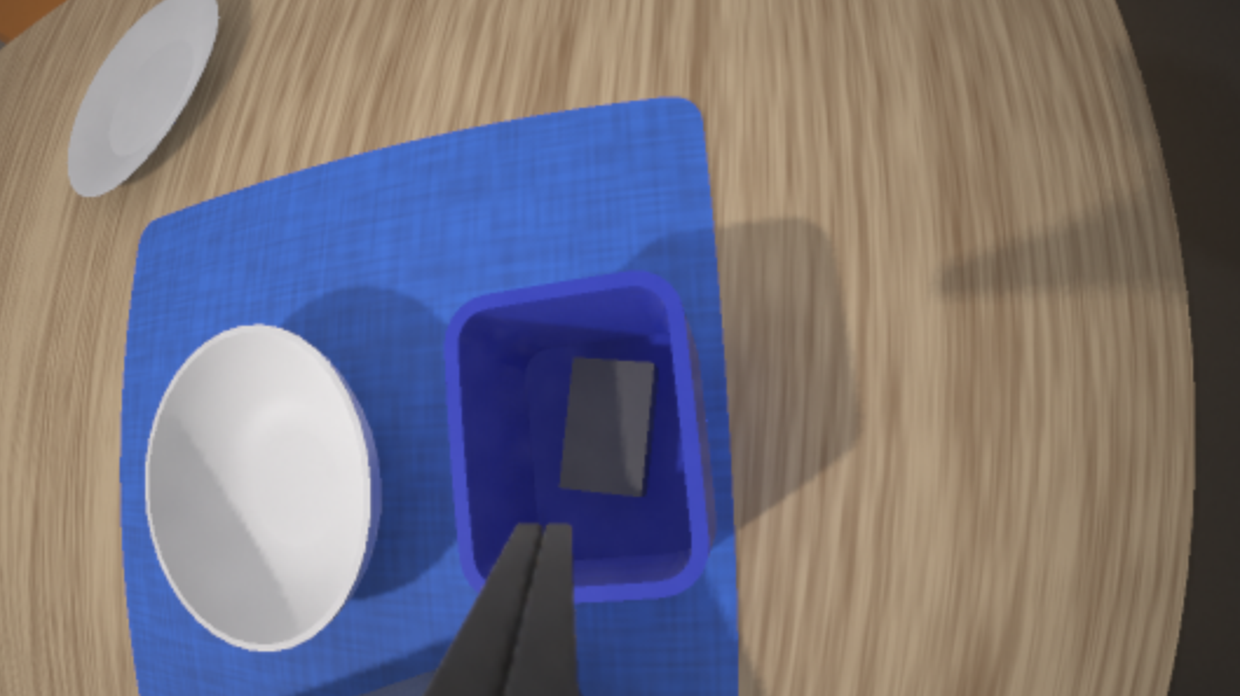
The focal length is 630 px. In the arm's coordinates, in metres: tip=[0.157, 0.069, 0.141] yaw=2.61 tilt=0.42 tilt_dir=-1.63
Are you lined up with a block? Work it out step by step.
Block: pixel (610, 427)
Spot straight below the gripper: (652, 504)
Offset right in the image ≈ -0.013 m
Offset up in the image ≈ 0.027 m
Image right, in the arm's axes = (cos(yaw), sin(yaw)) = (cos(2.61), sin(2.61)) = (-0.862, 0.507)
Image up, in the arm's axes = (-sin(yaw), cos(yaw)) = (-0.507, -0.862)
Move = offset right × image right + offset up × image up = -0.013 × (-0.862, 0.507) + 0.027 × (-0.507, -0.862) = (-0.002, -0.030) m
New position = tip + move = (0.157, 0.069) + (-0.002, -0.030) = (0.155, 0.039) m
Length of the move = √((-0.002)² + (-0.030)²) = 0.030 m
Lined up (within 0.02 m)? 0.030 ≥ 0.02, so no
